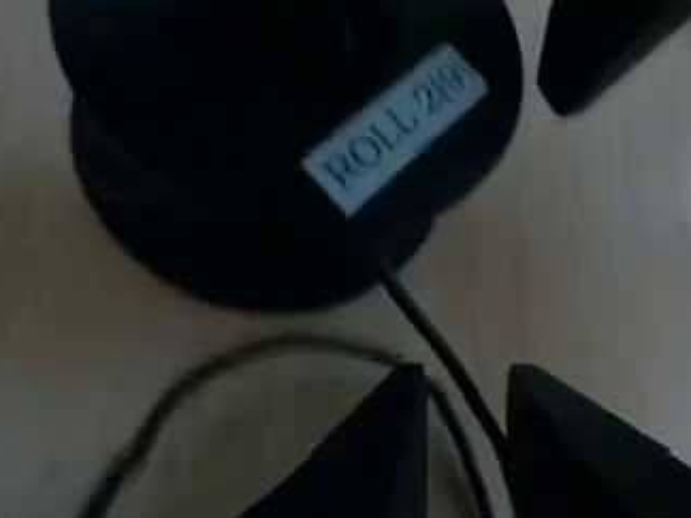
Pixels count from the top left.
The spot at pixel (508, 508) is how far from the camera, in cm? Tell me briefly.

The spot at pixel (508, 508) has a depth from the camera of 11.7 centimeters.

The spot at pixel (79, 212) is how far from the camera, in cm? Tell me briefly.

The spot at pixel (79, 212) has a depth from the camera of 11.7 centimeters.

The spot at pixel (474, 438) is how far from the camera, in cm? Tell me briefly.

The spot at pixel (474, 438) has a depth from the camera of 12.0 centimeters.

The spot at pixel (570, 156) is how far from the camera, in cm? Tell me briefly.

The spot at pixel (570, 156) has a depth from the camera of 14.9 centimeters.

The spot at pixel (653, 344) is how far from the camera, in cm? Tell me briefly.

The spot at pixel (653, 344) has a depth from the camera of 13.7 centimeters.

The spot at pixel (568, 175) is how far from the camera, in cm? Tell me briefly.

The spot at pixel (568, 175) has a depth from the camera of 14.6 centimeters.

